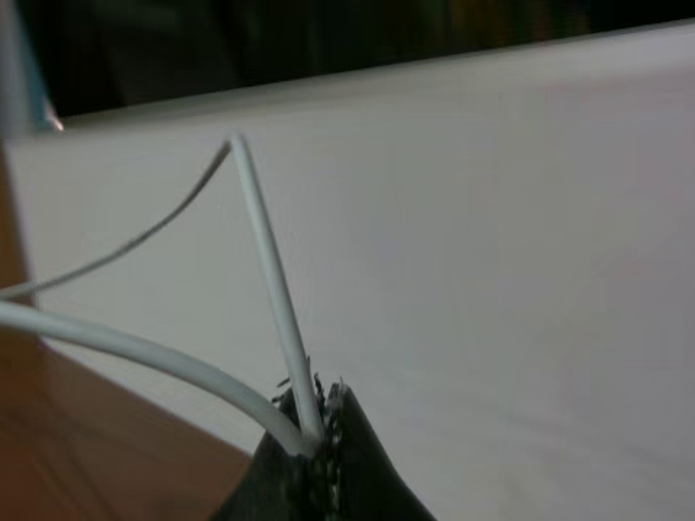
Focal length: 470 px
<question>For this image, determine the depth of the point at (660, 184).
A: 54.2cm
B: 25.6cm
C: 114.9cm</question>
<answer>B</answer>
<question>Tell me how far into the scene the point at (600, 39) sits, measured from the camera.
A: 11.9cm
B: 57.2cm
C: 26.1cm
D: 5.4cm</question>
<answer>C</answer>
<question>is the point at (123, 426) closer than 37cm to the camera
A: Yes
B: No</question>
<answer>B</answer>
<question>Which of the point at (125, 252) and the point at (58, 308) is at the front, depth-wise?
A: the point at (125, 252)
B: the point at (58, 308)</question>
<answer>A</answer>
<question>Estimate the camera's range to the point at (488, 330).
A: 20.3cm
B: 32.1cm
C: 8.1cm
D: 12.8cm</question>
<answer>B</answer>
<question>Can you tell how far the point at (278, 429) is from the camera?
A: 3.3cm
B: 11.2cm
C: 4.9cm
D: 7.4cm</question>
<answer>D</answer>
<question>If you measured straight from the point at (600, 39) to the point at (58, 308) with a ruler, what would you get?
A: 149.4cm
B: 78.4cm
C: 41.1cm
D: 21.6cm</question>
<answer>B</answer>
